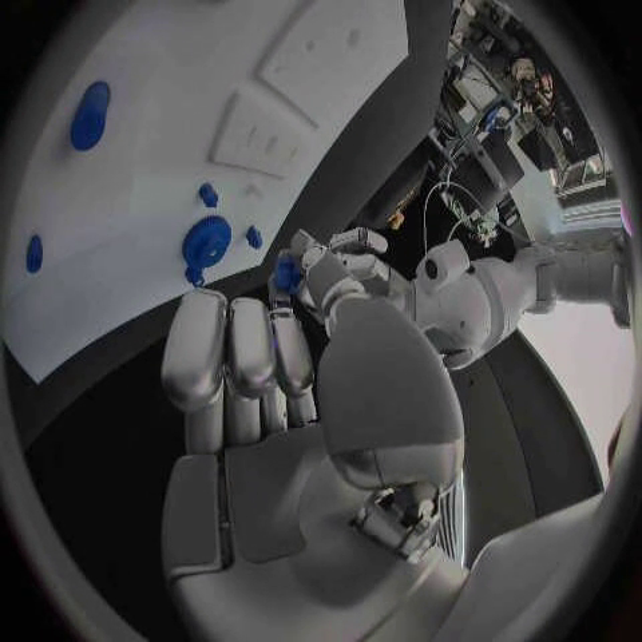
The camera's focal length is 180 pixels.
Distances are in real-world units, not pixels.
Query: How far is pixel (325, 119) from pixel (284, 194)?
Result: I'd say 10.1 cm.
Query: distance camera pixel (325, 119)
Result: The camera is 15.9 cm from pixel (325, 119).
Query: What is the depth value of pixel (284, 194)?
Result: 23.2 cm from the camera.
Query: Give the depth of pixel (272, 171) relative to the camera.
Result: About 17.0 cm from the camera.
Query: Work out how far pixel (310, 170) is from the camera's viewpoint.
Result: The camera is 23.0 cm from pixel (310, 170).
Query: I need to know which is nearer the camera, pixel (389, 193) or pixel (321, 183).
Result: Pixel (321, 183) is closer to the camera.
